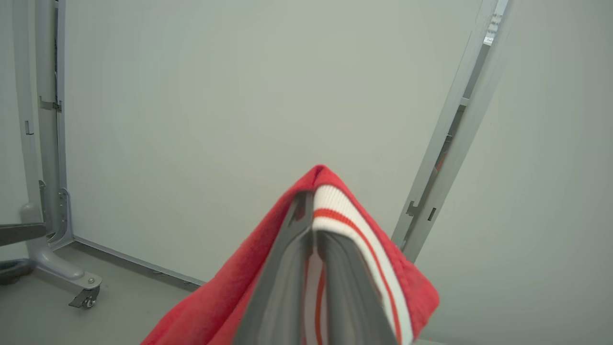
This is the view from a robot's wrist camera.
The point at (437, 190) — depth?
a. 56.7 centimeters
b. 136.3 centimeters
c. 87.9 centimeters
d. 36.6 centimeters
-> a
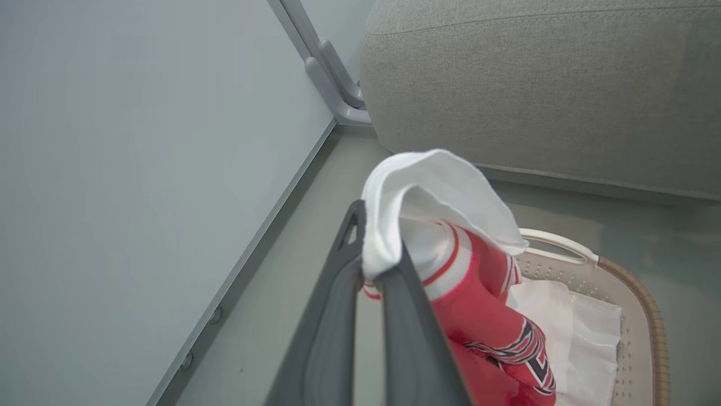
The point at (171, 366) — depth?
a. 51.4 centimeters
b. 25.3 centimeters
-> a
